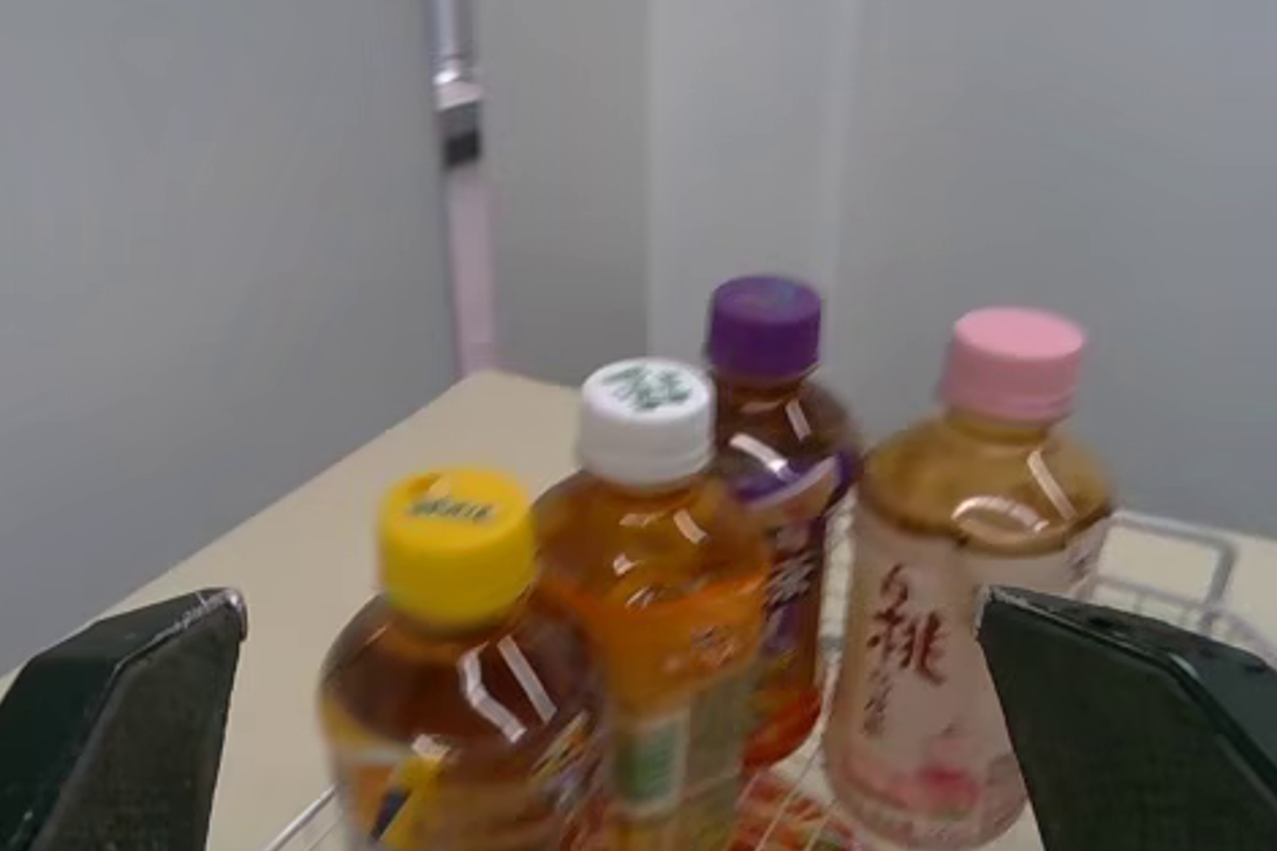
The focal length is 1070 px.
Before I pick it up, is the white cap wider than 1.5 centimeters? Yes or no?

yes

